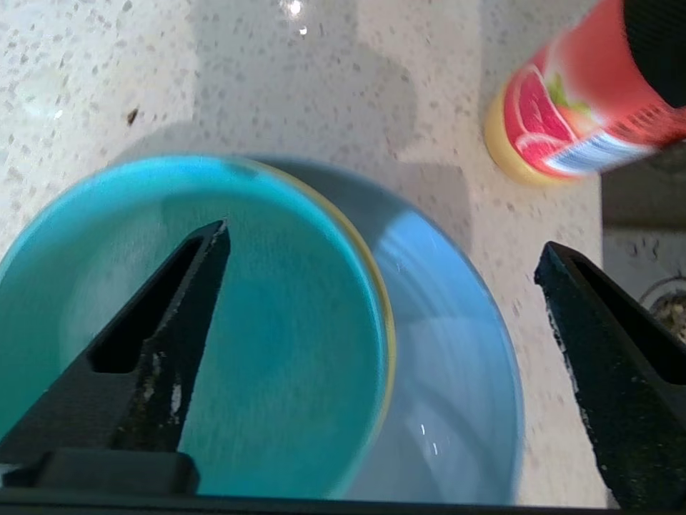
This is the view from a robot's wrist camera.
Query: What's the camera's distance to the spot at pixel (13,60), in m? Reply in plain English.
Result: 0.190 meters from the camera.
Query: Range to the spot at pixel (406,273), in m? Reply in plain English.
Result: Maybe 0.195 meters.
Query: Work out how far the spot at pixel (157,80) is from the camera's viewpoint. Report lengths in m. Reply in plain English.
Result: Estimated at 0.199 meters.
